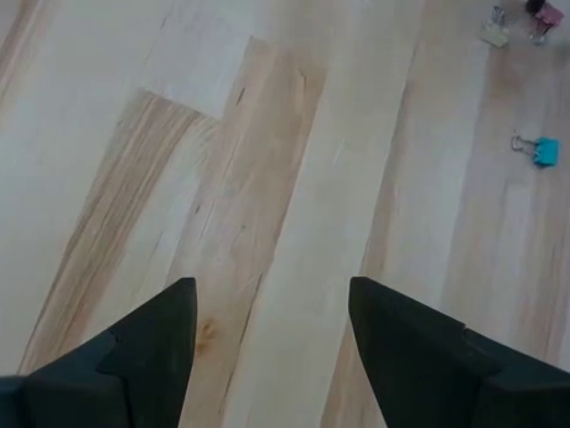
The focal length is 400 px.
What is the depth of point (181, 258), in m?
0.179
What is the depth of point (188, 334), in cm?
9.4
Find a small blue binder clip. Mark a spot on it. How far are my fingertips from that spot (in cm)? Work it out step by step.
Where the fingertips would meet: pixel (275, 295), depth ≈ 11.0 cm
Small blue binder clip: pixel (540, 148), depth ≈ 22.7 cm
Ahead = object depth − fingertip depth = 22.7 − 11.0 = 11.7 cm
Right of the fingertips ≈ 16.3 cm
Down from the fingertips ≈ -6.3 cm
Distance = √(ahead² + right² + down²) = √(11.7² + 16.3² + (-6.3)²) = 21.0 cm
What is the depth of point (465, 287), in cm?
20.7
